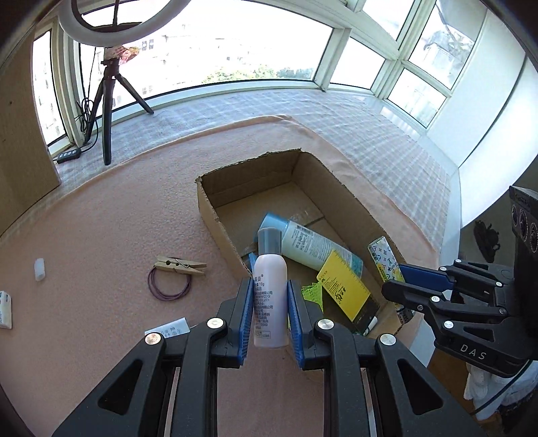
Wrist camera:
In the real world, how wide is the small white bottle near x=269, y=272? 2 centimetres
